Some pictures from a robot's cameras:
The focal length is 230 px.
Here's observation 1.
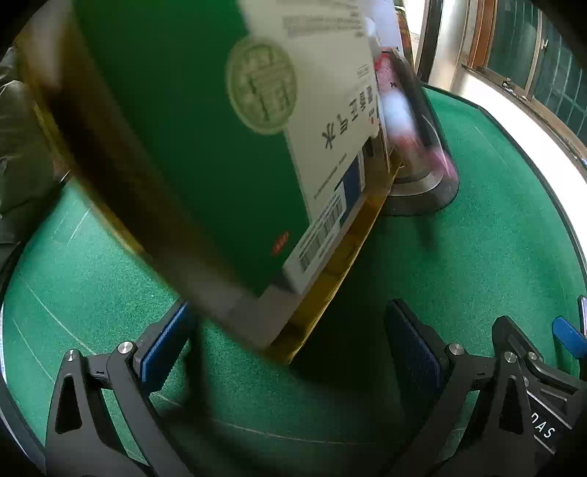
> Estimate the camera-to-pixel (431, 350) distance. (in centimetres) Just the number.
6.3
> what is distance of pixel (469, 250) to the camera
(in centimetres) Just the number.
12.9
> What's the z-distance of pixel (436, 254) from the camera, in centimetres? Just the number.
12.8
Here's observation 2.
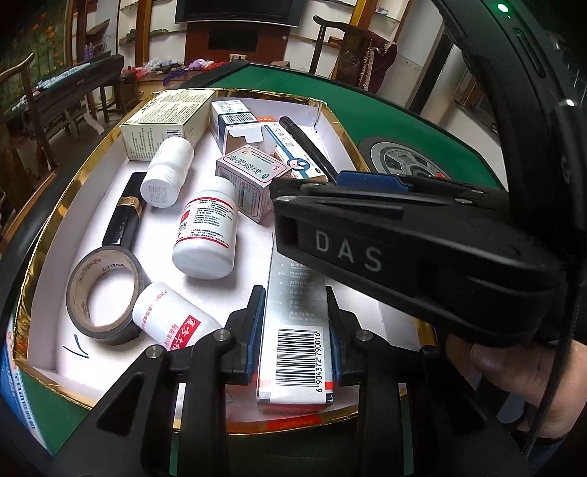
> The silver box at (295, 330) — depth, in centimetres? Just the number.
8.6
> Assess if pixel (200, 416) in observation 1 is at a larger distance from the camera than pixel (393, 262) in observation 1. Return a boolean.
false
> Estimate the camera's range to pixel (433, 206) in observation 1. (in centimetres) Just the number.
15.2
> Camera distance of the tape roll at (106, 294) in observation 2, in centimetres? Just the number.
10.7
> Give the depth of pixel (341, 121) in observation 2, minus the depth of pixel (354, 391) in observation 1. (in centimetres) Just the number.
24.3
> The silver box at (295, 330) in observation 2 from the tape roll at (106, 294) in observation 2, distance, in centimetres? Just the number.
12.3
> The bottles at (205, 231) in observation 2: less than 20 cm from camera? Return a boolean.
true
